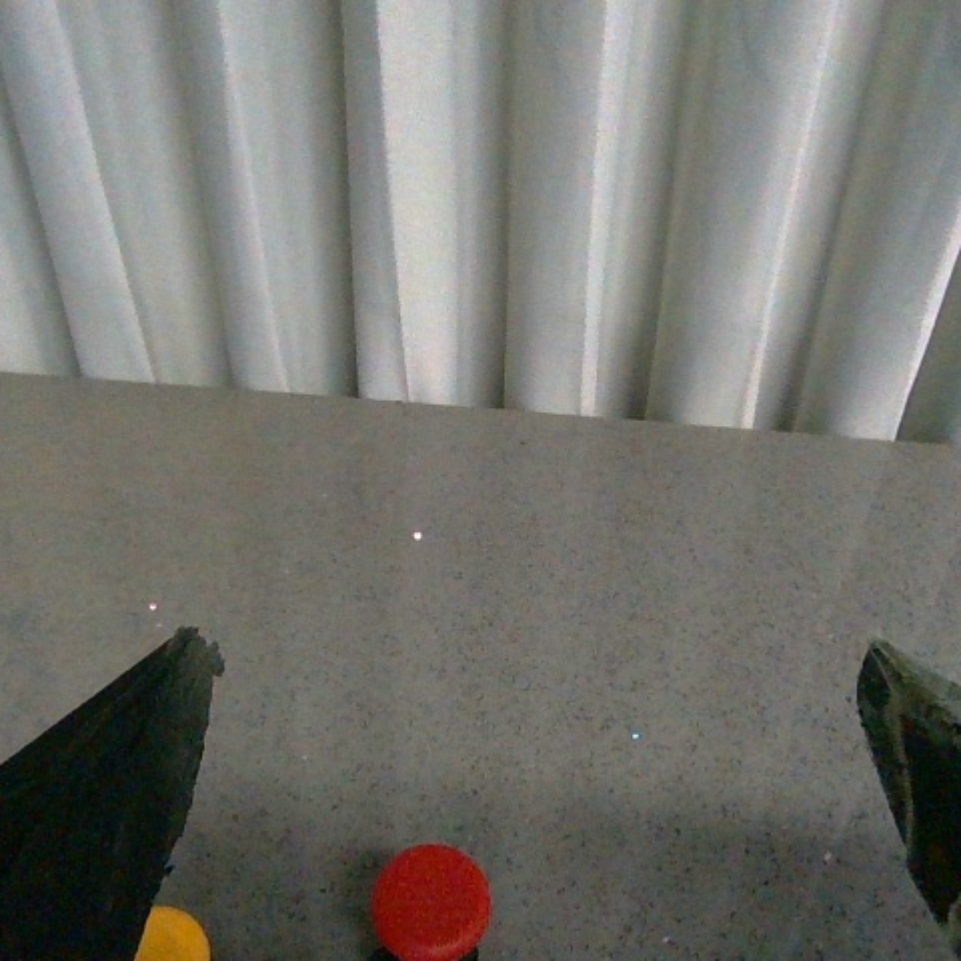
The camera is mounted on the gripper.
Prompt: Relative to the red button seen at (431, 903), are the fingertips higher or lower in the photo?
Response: Higher

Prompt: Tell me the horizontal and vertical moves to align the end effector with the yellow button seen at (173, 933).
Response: 9.2cm to the left; 16.0cm down

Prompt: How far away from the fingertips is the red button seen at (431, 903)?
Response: Approx. 17.3cm

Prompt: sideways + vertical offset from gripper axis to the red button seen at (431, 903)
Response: 1.6cm to the left; 15.9cm down

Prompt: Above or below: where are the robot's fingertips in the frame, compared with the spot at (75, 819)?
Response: Above

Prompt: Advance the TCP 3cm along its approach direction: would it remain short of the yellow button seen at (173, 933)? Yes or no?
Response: Yes

